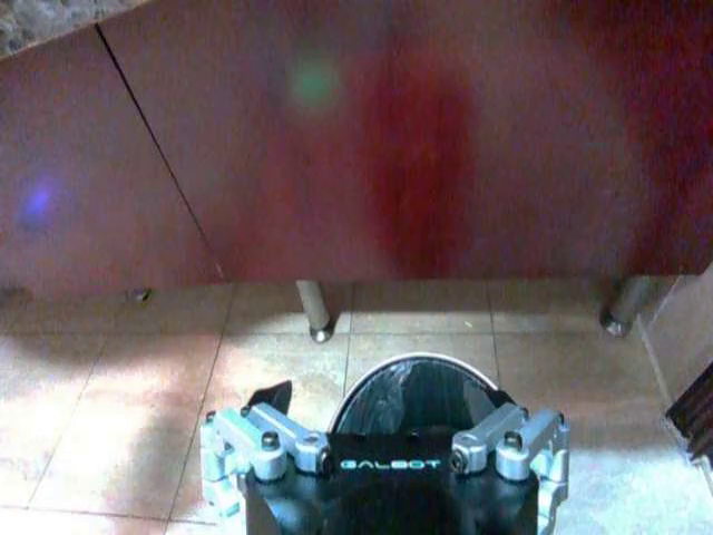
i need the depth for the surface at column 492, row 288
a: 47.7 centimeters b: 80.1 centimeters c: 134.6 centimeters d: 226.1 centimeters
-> b
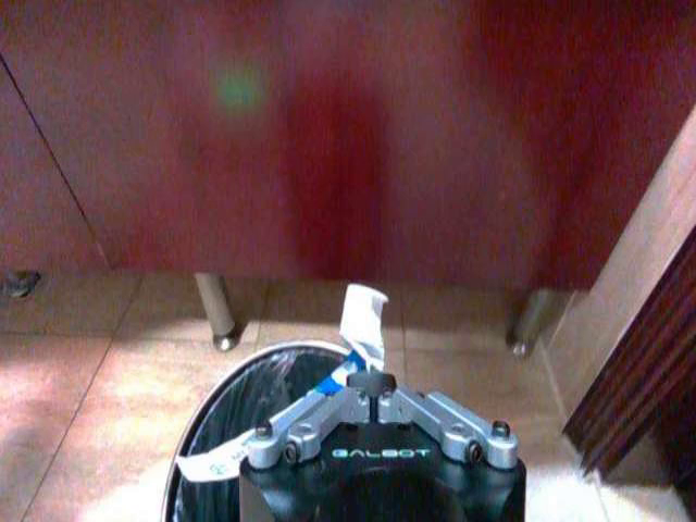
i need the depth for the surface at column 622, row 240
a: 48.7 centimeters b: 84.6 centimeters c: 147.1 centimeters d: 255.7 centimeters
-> a
